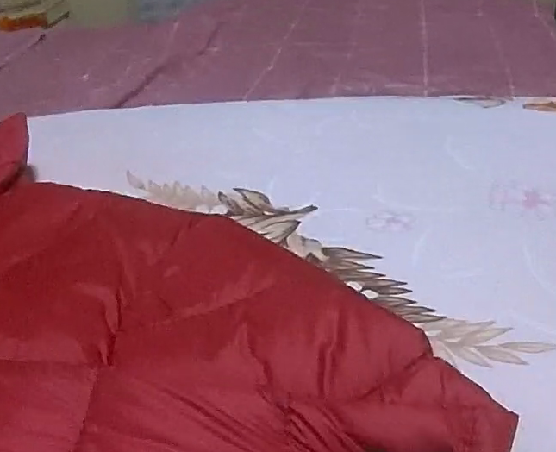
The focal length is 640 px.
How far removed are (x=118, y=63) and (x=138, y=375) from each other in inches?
49.44

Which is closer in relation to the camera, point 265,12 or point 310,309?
point 310,309

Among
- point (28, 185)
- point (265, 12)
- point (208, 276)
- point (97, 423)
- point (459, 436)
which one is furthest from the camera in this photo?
point (265, 12)

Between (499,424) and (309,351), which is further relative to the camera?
(309,351)

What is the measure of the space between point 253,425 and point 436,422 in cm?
4.6

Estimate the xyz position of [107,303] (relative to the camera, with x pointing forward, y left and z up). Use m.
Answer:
(0.193, 0.053, -0.022)

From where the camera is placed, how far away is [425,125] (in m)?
0.32

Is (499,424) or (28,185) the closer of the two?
(499,424)

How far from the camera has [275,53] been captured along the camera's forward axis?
1.21m

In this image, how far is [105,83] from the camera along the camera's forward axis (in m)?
1.22

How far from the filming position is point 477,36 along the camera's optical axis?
1.24 meters

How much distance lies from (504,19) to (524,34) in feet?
0.36

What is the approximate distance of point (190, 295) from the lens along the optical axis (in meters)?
0.19

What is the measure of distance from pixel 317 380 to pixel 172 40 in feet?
4.30

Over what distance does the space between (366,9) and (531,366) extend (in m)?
1.39

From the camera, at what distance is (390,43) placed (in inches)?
48.10

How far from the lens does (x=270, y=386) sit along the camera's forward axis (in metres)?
0.16

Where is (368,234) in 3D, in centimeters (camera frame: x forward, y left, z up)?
(24.1, -3.4, -0.3)

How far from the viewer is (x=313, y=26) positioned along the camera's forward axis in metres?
1.36

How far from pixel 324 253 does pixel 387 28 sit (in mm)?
1168

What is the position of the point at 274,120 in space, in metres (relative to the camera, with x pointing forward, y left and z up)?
(0.334, 0.003, 0.055)

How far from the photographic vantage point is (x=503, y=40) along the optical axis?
4.010 ft

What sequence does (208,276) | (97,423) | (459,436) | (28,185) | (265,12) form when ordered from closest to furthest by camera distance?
1. (459,436)
2. (97,423)
3. (208,276)
4. (28,185)
5. (265,12)
